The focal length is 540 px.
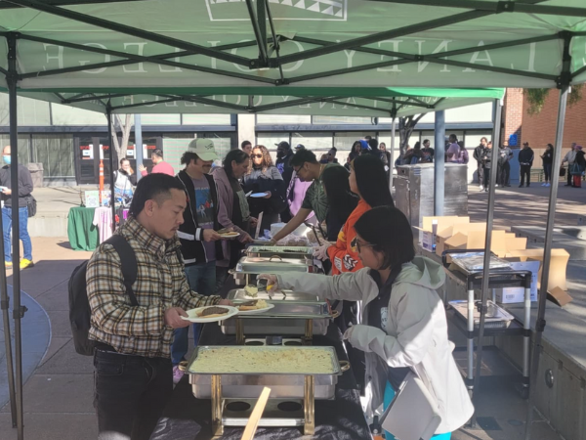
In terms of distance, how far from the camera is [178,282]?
2.43 meters

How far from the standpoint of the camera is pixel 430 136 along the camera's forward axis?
73.4 feet

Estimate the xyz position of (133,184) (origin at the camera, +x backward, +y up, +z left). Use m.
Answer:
(-12.77, 0.84, 3.78)

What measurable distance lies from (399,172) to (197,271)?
646 cm

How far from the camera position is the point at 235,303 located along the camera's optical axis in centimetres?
257

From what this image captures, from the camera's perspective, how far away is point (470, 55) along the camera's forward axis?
329cm

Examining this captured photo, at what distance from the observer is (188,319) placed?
2.03 metres

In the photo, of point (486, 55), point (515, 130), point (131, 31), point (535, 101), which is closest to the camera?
point (131, 31)

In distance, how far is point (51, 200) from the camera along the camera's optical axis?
53.6ft

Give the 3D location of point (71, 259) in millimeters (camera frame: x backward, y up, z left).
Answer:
(-9195, -675, 3776)

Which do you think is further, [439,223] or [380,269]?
[439,223]

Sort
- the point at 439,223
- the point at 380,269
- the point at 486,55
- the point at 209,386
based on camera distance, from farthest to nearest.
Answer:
the point at 439,223 → the point at 486,55 → the point at 380,269 → the point at 209,386

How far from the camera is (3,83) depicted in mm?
3223

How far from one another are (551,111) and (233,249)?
25.6 m

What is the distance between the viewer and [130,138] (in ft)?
72.0

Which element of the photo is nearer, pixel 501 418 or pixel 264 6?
pixel 264 6

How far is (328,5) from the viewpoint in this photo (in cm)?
271

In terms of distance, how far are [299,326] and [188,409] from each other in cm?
74

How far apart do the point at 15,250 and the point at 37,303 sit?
3699 millimetres

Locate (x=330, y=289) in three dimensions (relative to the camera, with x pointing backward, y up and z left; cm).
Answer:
(-276, -36, -19)

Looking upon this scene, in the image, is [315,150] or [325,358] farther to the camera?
[315,150]

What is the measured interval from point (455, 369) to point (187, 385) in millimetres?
1101

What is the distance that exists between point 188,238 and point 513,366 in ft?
9.72
